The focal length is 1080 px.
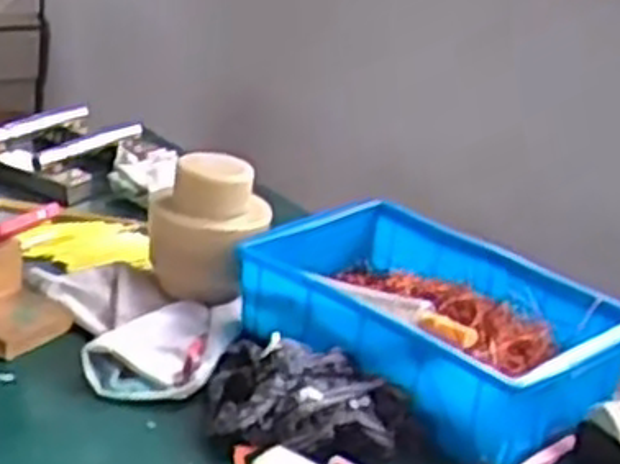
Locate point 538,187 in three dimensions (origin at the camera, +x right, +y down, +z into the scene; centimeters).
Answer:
(32.5, -6.4, 158.2)

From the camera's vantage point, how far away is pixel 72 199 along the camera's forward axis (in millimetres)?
1207

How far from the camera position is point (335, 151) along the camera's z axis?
199.0cm

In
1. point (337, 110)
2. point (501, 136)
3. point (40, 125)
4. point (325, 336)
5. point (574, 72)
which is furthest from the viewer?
point (337, 110)

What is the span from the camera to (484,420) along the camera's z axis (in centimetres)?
81.1

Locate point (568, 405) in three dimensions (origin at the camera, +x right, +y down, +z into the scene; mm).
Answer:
(197, 133, 862)

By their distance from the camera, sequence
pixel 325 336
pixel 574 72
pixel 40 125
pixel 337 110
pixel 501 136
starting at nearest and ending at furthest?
pixel 325 336 < pixel 40 125 < pixel 574 72 < pixel 501 136 < pixel 337 110

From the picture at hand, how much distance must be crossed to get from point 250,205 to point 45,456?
33.6 centimetres

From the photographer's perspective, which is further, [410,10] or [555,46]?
[410,10]

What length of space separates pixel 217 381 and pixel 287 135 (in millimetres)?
1272

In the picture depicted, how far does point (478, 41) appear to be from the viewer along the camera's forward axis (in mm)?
1627

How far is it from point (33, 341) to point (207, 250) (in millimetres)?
181

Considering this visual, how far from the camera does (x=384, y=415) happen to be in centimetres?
83.2

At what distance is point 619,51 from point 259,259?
0.68 metres

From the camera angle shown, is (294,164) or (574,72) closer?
(574,72)

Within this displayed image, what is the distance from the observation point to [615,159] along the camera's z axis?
4.612 ft

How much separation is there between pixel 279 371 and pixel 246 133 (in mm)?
1440

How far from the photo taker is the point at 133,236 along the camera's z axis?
45.56 inches

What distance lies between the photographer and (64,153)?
1.23m

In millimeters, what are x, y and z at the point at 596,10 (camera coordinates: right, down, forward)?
(367, -286, 1420)

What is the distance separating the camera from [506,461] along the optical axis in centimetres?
82.7

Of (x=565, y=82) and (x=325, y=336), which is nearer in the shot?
(x=325, y=336)

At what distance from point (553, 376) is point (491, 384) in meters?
0.05
